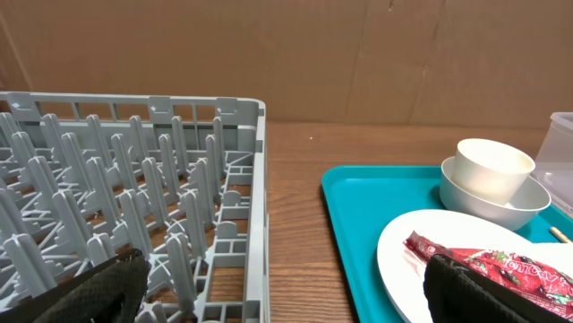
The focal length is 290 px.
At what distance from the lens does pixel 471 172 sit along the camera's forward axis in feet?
1.07

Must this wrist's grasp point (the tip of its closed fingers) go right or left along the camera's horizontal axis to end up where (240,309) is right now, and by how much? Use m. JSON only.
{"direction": "left", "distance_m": 0.037}

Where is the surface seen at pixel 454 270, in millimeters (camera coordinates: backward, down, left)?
(-81, 30, -47)

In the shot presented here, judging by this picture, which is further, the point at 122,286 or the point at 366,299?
the point at 366,299

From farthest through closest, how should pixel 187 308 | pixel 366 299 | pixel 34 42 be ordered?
pixel 34 42 > pixel 366 299 > pixel 187 308

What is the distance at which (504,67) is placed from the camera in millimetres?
586

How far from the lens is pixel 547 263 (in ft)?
0.82

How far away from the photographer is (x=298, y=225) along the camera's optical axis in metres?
0.35

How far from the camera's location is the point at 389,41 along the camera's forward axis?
54.7cm

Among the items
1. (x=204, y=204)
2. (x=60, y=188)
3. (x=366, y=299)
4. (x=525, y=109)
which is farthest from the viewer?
(x=525, y=109)

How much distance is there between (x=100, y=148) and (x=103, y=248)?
24.9cm

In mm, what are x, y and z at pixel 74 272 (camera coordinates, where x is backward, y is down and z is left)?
(-262, 100, 194)

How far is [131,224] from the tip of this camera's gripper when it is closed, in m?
0.20

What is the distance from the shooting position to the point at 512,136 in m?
0.61

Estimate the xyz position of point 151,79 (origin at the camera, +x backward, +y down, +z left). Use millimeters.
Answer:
(-564, -161, 264)

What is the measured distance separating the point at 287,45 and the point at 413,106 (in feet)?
0.97

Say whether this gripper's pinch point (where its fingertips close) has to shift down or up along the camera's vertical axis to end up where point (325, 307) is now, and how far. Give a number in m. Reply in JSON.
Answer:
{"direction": "down", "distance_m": 0.096}

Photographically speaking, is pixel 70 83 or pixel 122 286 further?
pixel 70 83

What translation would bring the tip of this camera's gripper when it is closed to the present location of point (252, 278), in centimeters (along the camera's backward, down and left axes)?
(-6.9, 3.2, 1.9)

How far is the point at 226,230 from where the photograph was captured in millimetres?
310

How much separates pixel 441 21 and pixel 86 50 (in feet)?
2.16

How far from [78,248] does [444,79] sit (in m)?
0.66

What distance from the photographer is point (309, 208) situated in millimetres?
378

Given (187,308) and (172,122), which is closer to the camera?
(187,308)

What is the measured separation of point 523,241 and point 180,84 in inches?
22.97

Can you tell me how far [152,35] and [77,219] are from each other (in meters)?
0.40

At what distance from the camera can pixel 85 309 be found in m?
0.07
